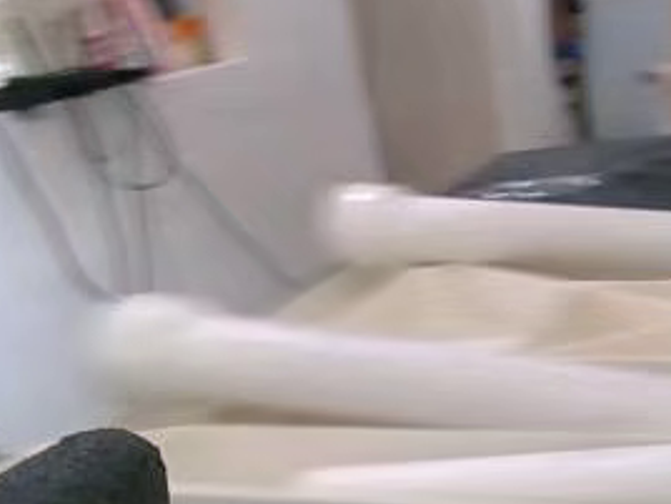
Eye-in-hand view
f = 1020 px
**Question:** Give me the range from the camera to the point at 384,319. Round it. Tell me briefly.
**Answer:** Approximately 0.58 m.

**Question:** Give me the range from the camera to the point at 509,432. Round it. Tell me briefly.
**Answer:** Approximately 0.32 m.

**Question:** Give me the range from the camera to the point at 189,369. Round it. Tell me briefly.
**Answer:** Approximately 0.39 m.

